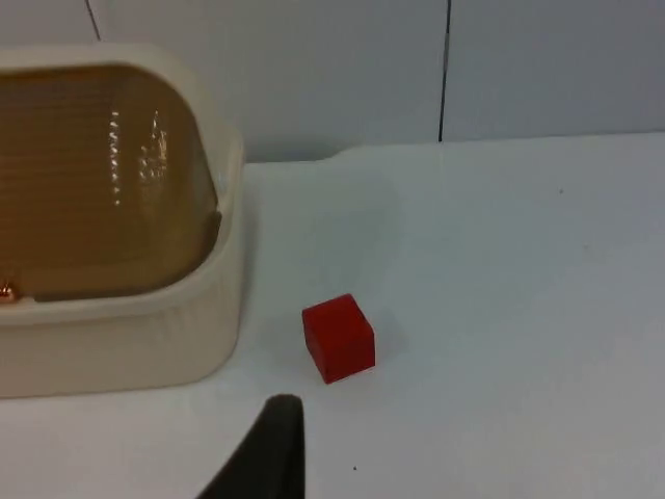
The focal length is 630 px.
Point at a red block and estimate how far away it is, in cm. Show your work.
Pixel: (338, 336)
Edge pixels: (325, 301), (354, 374)
Size in pixels = √((354 − 325)² + (374 − 301)²) = 79 px
Physical size ≈ 6.9 cm
Depth = focal length × physical size ÷ size in pixels = 630 × 6.9 ÷ 79 = 55.0 cm
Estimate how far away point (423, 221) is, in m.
0.707
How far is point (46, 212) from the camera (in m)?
0.454
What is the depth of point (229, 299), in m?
0.547
